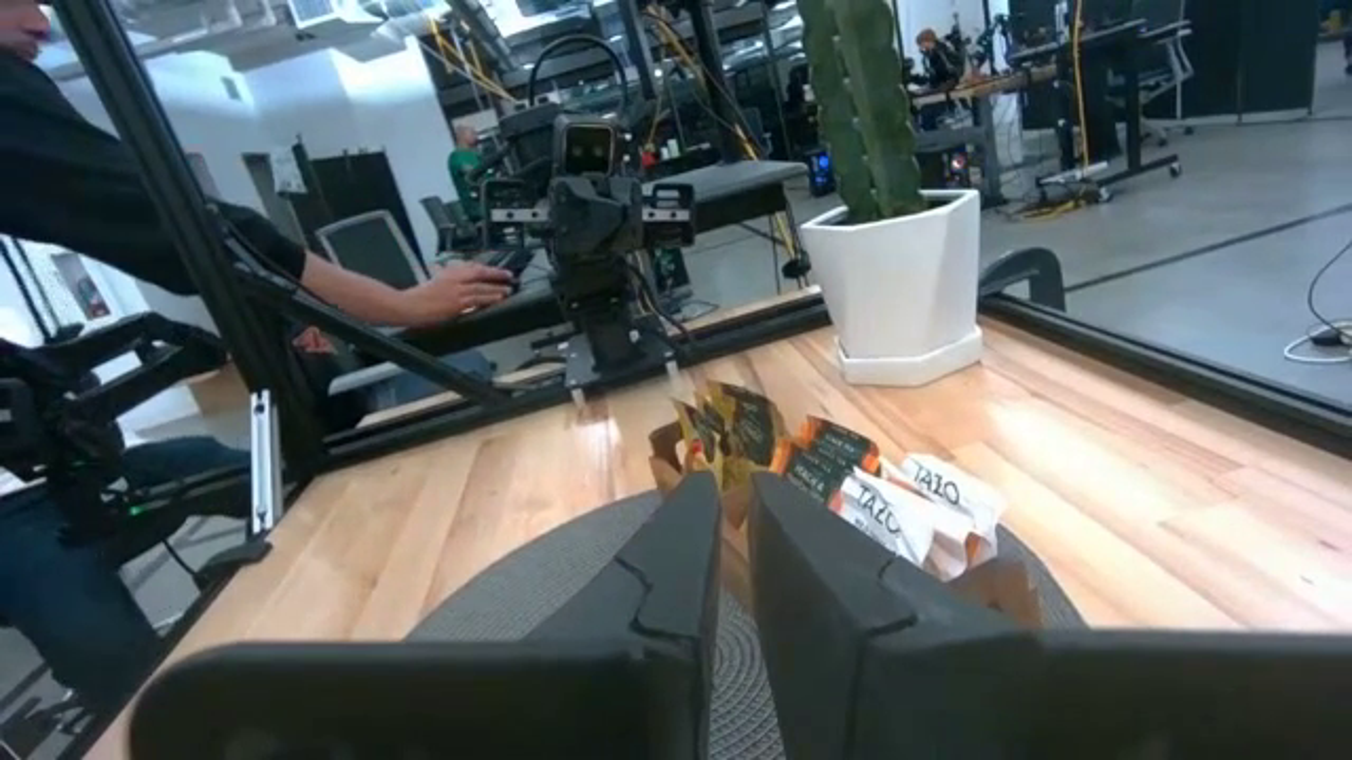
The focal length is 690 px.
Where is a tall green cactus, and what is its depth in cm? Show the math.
Position in the image: (852, 41)
Edges: (819, 114), (906, 98)
Span in the image = √((906 − 819)² + (114 − 98)²) = 88 px
Physical span ≈ 6.8 cm
Distance = focal length × physical span ÷ span in the image = 690 × 6.8 ÷ 88 = 53.3 cm
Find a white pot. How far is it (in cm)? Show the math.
Position in the image: (894, 264)
Edges: (891, 221), (923, 383)
Span in the image = √((923 − 891)² + (383 − 221)²) = 165 px
Physical span ≈ 13.6 cm
Distance = focal length × physical span ÷ span in the image = 690 × 13.6 ÷ 165 = 56.9 cm
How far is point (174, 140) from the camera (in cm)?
65.5
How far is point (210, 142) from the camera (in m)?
4.840
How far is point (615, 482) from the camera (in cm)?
54.8
